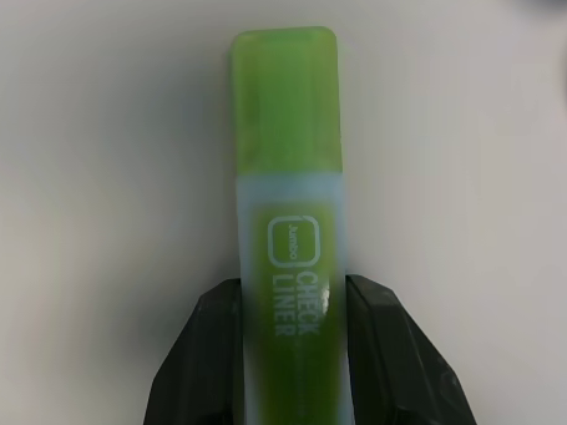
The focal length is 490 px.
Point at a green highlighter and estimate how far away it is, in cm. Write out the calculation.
Location: (289, 182)
Opposite edges: (240, 262), (345, 258)
Apparent size = sqrt((345 - 240)^2 + (262 - 258)^2) = 105 px
True size: about 2.4 cm
Distance from the camera = focal length * true size / apparent size = 490 * 2.4 / 105 = 11.2 cm
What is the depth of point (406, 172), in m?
0.122
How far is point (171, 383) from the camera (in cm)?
8.6
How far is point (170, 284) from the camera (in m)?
0.125
